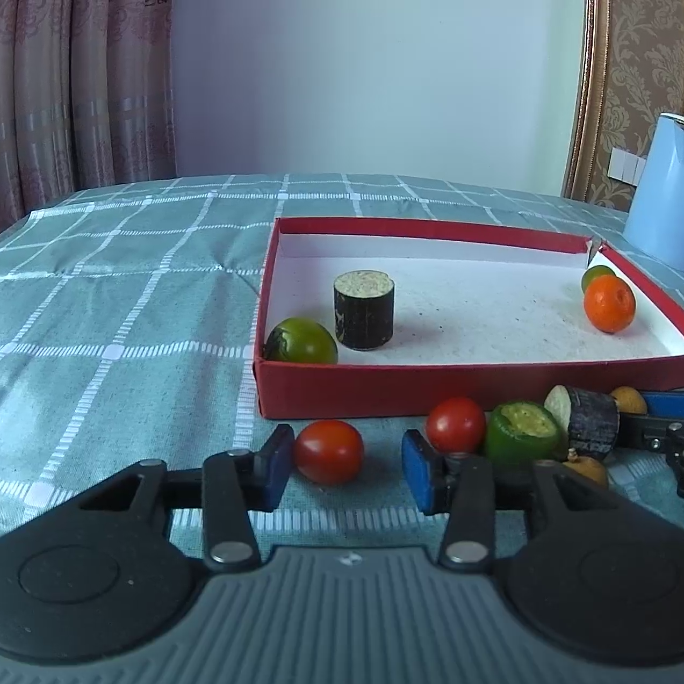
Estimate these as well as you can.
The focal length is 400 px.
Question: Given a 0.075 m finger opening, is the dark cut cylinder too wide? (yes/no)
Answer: no

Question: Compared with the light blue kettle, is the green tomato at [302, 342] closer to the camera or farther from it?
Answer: closer

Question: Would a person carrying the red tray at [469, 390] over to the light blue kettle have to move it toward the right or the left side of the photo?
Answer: right

